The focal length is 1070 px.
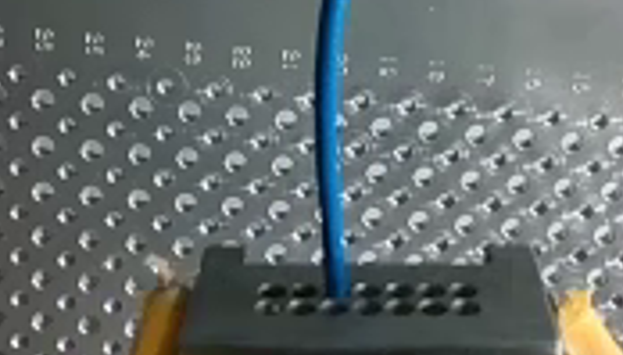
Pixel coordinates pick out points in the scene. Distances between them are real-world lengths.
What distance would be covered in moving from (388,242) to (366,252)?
0.035 ft

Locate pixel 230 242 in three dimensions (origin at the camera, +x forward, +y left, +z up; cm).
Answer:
(46.6, 3.5, -2.8)

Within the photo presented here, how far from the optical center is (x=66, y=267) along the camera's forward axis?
0.470m

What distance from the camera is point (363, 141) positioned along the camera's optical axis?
0.449 m

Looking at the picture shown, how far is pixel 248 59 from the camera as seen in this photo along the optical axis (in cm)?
44.0

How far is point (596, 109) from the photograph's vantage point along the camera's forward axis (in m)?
0.442

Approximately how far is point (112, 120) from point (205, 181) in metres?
0.046

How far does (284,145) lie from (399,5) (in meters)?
0.075

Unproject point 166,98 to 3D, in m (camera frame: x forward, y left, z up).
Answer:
(0.446, 0.060, 0.032)

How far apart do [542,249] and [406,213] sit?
61 millimetres

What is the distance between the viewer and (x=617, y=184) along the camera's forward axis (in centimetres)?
45.2

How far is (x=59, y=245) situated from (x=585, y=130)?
0.228 meters

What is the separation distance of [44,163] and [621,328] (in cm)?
25.9

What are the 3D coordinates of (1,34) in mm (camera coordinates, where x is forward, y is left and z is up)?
(440, 125, 58)

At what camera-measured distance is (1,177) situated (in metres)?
0.458

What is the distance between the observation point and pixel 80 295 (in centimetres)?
47.4

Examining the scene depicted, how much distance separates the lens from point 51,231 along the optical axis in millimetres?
465

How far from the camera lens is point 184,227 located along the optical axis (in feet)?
1.518
